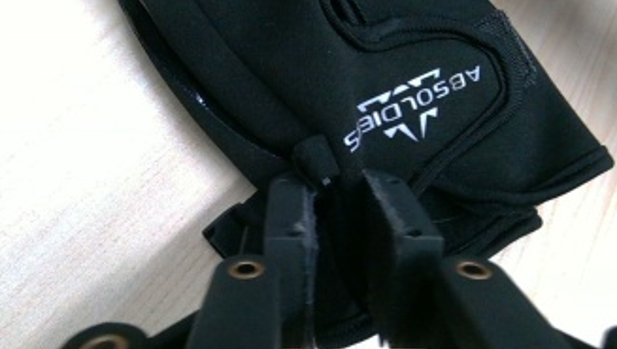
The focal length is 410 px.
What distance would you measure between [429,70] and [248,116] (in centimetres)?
5.1

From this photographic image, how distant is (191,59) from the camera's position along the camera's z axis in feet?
0.325

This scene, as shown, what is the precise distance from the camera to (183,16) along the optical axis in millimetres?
99

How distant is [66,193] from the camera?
9.7 cm

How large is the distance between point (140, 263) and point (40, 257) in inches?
0.85

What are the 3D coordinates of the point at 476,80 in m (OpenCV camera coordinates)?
(0.047, -0.026, 0.116)

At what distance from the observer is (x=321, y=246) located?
0.095 metres

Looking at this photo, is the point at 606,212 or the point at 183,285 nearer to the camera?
the point at 183,285

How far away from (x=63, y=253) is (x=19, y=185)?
19 millimetres

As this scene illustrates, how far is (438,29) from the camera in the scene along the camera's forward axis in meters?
0.114

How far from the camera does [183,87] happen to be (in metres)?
0.098

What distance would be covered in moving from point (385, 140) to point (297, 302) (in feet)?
0.167

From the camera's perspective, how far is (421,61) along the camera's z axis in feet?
0.369

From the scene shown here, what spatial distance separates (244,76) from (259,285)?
2.20 inches

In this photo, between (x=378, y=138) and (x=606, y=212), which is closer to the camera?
(x=378, y=138)

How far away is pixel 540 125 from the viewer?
120 millimetres

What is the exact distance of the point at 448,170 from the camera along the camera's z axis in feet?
0.374

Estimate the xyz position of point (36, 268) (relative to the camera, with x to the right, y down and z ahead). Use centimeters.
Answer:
(-6.1, 2.1, 9.0)

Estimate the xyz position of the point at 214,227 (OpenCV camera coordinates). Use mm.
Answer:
(-24, 13, 103)

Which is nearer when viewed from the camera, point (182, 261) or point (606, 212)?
point (182, 261)

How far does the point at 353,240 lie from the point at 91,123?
73 millimetres
